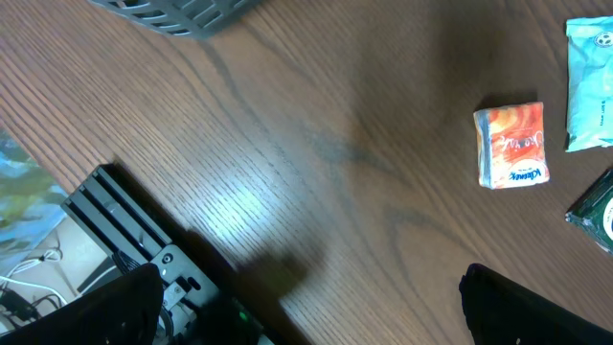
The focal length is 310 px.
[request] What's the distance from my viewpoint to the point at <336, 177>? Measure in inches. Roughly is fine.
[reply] Maybe 12 in.
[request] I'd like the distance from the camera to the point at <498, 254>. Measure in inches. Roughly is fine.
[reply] 12 in from the camera.
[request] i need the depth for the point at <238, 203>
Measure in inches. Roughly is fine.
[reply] Somewhere near 13 in.
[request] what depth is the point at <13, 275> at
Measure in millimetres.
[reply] Around 337 mm.
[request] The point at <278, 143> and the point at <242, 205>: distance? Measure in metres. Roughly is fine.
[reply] Somewhere around 0.07 m.
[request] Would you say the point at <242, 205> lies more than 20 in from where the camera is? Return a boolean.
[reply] false
